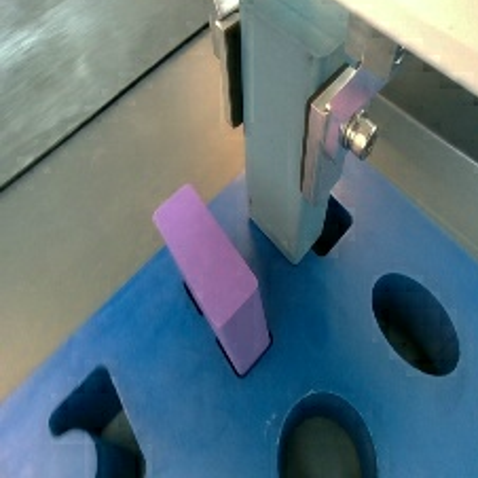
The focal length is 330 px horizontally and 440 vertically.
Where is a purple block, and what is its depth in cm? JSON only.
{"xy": [214, 276], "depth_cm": 13.2}
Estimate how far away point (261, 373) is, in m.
0.16
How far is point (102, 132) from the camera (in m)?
0.33
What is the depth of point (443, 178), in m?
0.26
